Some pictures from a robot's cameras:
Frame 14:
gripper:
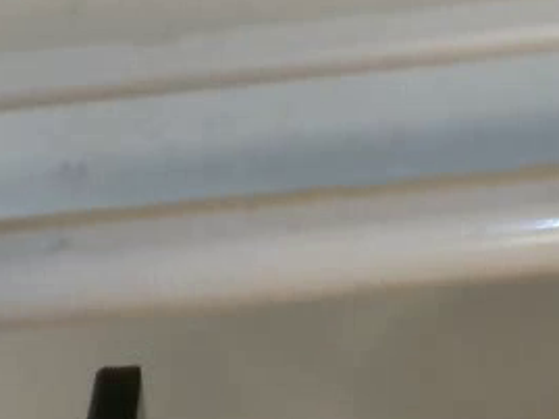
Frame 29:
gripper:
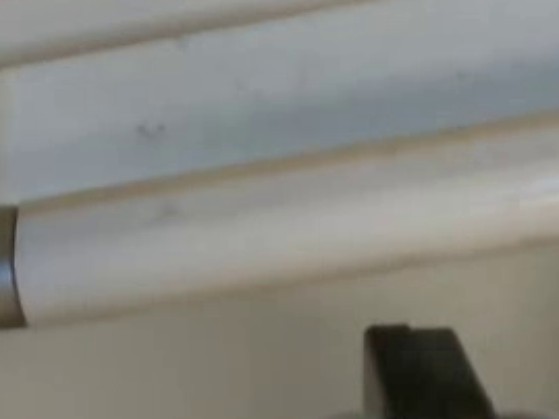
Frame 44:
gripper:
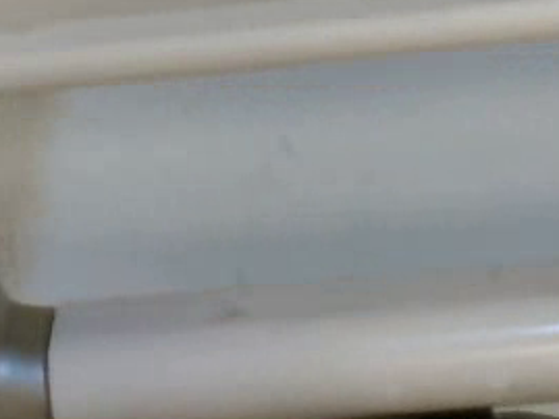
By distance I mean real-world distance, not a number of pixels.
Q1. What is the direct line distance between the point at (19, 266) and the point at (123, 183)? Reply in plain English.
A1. It's about 4cm.

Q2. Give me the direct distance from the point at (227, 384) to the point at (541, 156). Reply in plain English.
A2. Best guess: 21cm.

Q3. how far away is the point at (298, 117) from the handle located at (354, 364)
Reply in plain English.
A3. Straight line: 21cm.

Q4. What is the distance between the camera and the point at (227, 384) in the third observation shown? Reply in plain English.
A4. I'd estimate 15cm.

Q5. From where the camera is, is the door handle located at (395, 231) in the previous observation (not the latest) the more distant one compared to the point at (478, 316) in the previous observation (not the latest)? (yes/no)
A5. No

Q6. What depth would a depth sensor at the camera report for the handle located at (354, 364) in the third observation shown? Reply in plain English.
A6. About 14cm.

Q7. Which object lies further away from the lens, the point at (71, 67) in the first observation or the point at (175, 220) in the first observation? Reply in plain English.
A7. Probably the point at (175, 220) in the first observation.

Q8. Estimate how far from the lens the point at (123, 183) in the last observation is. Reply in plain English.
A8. I'd say 34cm.

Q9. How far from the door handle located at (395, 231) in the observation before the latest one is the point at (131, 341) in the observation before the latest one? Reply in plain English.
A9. About 10cm.

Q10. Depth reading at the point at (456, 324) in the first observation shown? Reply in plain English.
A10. Its depth is about 32cm.

